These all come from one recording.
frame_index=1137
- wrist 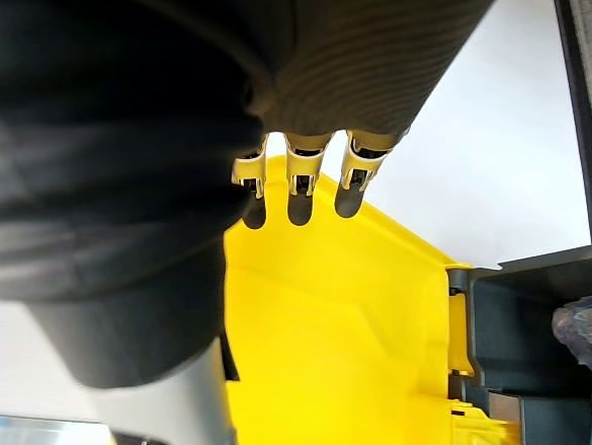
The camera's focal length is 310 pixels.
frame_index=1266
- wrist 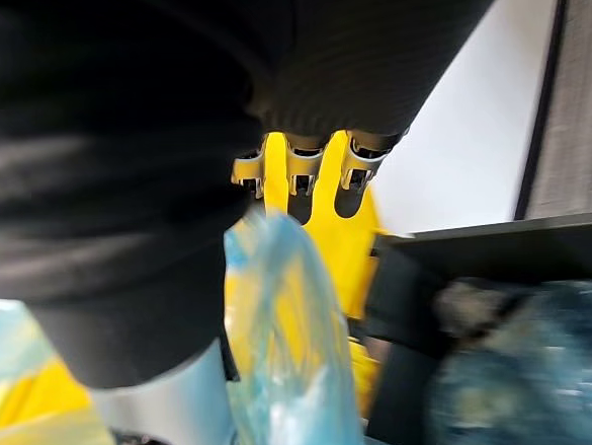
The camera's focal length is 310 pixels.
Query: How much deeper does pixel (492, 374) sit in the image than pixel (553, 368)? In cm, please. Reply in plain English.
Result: The depth of pixel (492, 374) exceeds that of pixel (553, 368) by 3.8 cm.
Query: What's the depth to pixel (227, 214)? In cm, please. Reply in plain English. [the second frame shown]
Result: Relative to the camera, pixel (227, 214) sits at a depth of 5.8 cm.
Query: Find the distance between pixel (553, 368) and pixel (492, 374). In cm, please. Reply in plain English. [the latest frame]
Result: Between pixel (553, 368) and pixel (492, 374), the distance is 5.0 cm.
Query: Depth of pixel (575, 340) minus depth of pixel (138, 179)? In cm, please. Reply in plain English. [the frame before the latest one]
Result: From the camera, pixel (575, 340) is more distant than pixel (138, 179) by 23.5 cm.
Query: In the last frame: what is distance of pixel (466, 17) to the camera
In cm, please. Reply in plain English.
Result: Pixel (466, 17) is at a depth of 5.7 cm.
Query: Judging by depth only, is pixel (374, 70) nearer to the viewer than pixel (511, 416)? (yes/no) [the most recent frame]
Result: Yes
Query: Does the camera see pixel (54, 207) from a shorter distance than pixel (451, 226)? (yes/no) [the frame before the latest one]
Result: Yes
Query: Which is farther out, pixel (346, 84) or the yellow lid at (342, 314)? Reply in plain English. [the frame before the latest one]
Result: Between the yellow lid at (342, 314) and pixel (346, 84), the one that lies farther from the camera is the yellow lid at (342, 314).
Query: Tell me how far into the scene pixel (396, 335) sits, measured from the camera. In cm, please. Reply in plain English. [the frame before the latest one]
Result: Relative to the camera, pixel (396, 335) sits at a depth of 31.8 cm.
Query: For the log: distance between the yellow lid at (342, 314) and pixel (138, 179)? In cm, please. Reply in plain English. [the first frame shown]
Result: The distance from the yellow lid at (342, 314) to pixel (138, 179) is 28.6 cm.
